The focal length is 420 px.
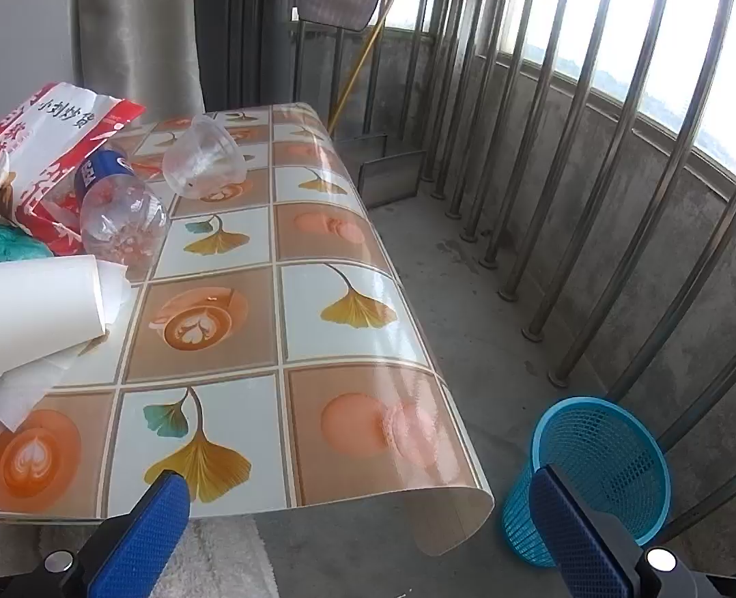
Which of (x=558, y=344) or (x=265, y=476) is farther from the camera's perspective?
(x=558, y=344)

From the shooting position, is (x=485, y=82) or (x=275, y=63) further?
(x=485, y=82)

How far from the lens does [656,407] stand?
73.0 centimetres

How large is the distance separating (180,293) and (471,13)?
4.859ft

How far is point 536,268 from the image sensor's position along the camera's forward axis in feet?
3.657

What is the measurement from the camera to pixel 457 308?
3.481ft

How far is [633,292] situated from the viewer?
816 mm

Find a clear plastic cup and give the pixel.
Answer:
[203, 159]

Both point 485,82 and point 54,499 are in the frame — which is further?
point 485,82

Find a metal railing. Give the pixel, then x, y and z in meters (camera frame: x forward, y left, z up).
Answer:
(598,193), at (0.753, -0.468, 0.230)

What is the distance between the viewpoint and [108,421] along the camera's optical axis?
19.0cm

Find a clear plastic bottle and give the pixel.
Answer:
(122, 214)

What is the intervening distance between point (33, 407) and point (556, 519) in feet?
0.872

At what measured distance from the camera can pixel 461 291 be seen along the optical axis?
3.694ft

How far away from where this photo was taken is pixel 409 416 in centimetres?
21.2

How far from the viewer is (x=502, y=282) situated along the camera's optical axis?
3.893 ft

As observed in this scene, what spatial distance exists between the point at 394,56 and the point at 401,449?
1730 millimetres

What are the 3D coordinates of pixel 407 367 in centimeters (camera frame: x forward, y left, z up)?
(24.3, -2.3, -4.0)

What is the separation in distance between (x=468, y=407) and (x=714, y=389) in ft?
1.611

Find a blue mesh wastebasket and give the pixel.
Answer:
(607, 451)

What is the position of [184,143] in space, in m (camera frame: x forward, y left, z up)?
(0.360, 0.174, 0.156)
